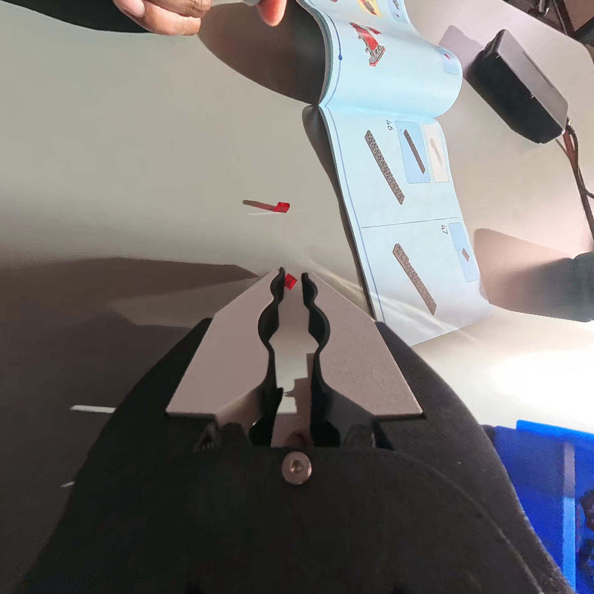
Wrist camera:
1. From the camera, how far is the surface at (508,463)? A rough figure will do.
18 cm.
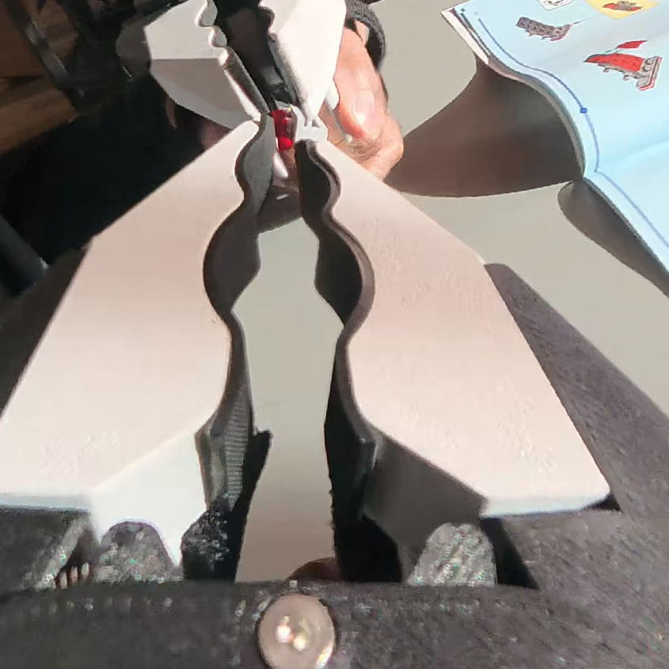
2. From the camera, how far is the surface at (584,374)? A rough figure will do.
8 cm.
